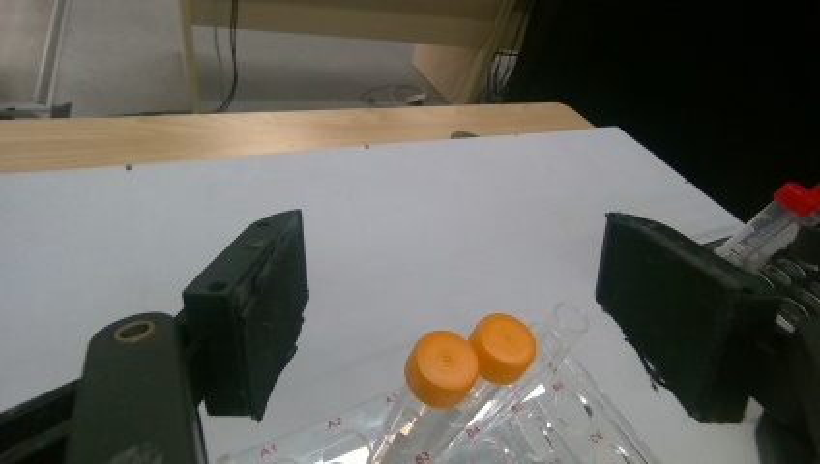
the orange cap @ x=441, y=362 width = 0.020 meters
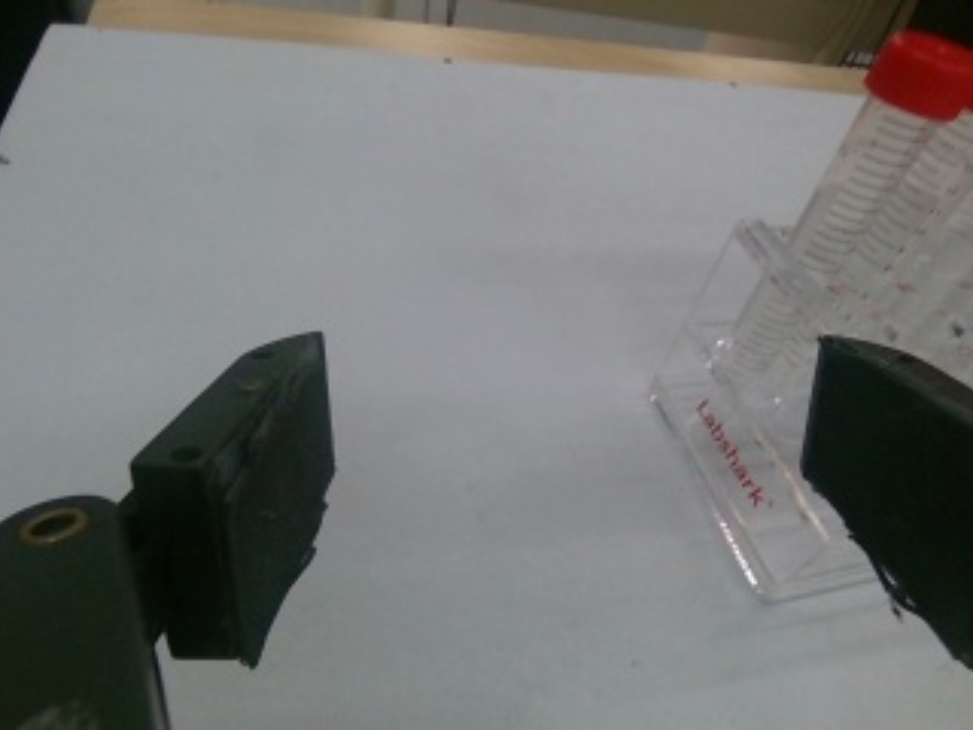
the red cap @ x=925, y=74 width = 0.021 meters
